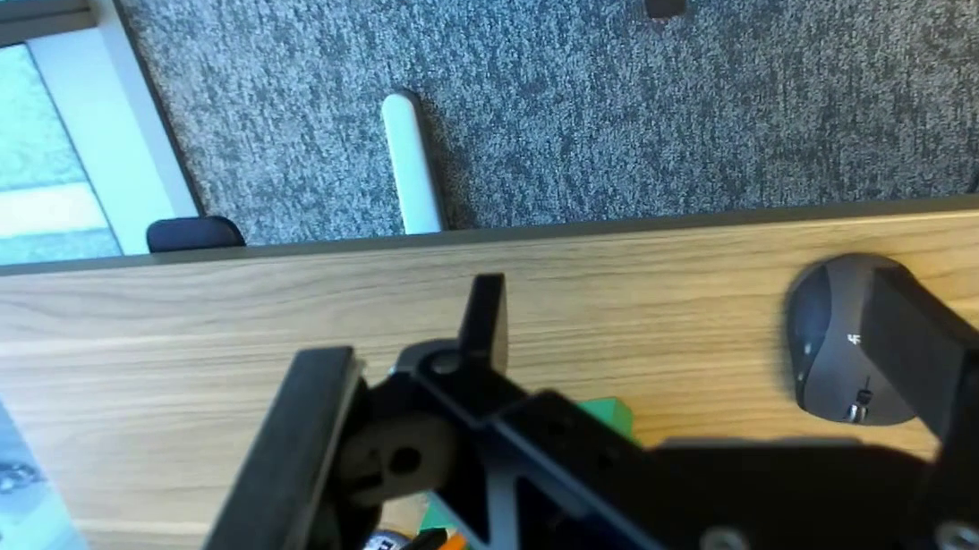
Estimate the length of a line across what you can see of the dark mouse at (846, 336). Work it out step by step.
Actual span ≈ 8.3 cm
Edge pixels: (839, 257), (855, 422)
Span in the image = √((855 − 839)² + (422 − 257)²) = 166 px
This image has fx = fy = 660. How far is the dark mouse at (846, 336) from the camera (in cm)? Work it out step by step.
Depth = focal length × actual span ÷ span in the image = 660 × 8.3 ÷ 166 = 33.0 cm
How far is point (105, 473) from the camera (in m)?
0.514
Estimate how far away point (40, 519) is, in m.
1.289
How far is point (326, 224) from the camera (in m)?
1.297
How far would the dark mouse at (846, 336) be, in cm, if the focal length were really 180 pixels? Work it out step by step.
Depth = focal length × actual span ÷ span in the image = 180 × 8.3 ÷ 166 = 9.0 cm
